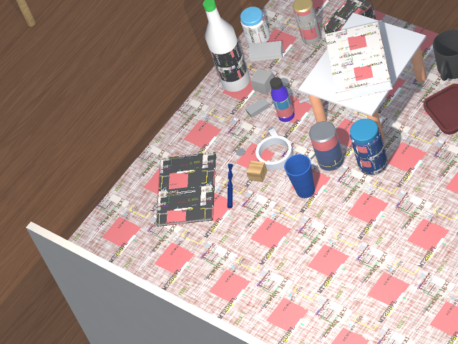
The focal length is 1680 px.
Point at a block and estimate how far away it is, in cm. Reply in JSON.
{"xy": [256, 171], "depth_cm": 416.4}
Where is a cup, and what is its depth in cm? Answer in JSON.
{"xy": [300, 175], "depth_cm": 403.8}
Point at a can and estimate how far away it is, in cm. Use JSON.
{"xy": [326, 145], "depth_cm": 407.8}
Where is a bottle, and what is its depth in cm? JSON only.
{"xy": [281, 100], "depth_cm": 422.2}
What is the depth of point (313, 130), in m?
4.089
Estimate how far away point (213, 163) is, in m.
4.246
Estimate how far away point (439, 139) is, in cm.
414.0
